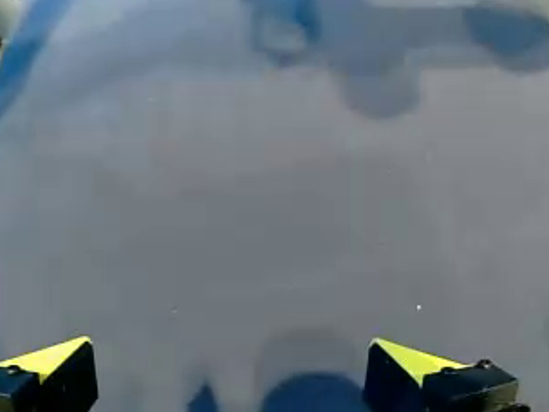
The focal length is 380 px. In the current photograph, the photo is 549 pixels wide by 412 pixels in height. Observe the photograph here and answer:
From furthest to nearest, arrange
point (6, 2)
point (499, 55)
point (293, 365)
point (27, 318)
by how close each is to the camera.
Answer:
point (6, 2) → point (499, 55) → point (27, 318) → point (293, 365)

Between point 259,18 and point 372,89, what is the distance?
0.472 ft

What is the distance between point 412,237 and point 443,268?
3.2cm

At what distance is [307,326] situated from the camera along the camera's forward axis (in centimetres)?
24.3

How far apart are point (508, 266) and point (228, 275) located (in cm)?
20.8

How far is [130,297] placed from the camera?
260 millimetres

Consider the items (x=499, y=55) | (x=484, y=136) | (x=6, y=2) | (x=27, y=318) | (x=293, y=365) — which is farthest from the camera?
(x=6, y=2)

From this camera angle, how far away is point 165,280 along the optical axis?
263mm

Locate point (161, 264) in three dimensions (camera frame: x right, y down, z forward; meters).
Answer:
(-0.082, 0.043, 0.268)

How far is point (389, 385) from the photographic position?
0.09 metres

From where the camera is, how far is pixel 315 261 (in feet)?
0.85

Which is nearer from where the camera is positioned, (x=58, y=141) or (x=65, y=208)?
(x=65, y=208)

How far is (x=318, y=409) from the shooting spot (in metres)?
0.22

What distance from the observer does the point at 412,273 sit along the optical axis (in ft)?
0.82

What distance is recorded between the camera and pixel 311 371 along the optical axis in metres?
0.23

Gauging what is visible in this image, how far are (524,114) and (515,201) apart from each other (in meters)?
0.09

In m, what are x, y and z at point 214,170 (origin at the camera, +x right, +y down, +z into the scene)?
(-0.047, -0.028, 0.294)

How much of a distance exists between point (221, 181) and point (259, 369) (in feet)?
0.47

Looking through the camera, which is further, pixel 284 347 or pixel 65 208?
pixel 65 208

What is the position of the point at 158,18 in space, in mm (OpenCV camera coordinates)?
(-127, -213, 379)

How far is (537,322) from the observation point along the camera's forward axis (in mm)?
223

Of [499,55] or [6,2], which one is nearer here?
[499,55]

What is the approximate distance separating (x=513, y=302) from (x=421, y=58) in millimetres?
227
